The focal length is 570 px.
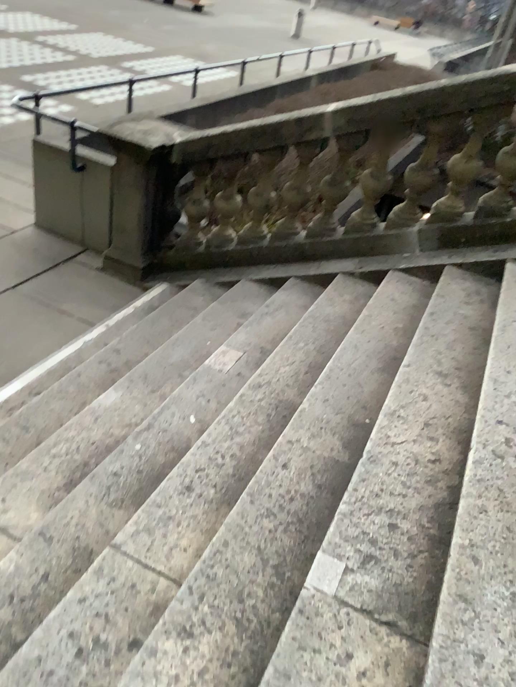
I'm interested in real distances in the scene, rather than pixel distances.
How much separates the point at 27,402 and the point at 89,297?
4.65 feet

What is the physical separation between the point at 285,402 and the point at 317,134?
6.58 ft

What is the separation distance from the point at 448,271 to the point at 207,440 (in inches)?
79.8

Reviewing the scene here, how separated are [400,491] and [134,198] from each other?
3.19 m

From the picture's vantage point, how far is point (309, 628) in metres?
1.41

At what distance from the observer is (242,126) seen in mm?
3842

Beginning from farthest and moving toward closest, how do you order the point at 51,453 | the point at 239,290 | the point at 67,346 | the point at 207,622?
the point at 239,290 → the point at 67,346 → the point at 51,453 → the point at 207,622

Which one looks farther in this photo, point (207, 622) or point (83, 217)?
point (83, 217)

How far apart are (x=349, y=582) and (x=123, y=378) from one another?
1.86m

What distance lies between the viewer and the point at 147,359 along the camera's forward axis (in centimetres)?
325

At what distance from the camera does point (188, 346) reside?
11.0ft

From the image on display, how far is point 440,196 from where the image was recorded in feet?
11.9

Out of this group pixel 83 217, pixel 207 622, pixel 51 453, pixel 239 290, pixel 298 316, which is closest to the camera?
pixel 207 622

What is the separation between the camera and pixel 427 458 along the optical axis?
6.61ft

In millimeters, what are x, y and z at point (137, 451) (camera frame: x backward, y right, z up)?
(-2408, -508, -486)

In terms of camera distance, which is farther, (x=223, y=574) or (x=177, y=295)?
(x=177, y=295)

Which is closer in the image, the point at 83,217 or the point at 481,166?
the point at 481,166

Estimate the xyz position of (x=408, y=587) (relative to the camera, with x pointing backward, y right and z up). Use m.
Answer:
(-1.56, 0.42, -0.69)

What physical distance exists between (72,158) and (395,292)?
2.84 metres

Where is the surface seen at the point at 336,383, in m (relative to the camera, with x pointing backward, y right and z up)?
(-2.55, 0.35, -0.21)

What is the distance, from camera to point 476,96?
3250mm

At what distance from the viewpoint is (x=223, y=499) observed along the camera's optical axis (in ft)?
6.85

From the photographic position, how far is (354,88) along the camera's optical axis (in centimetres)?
354
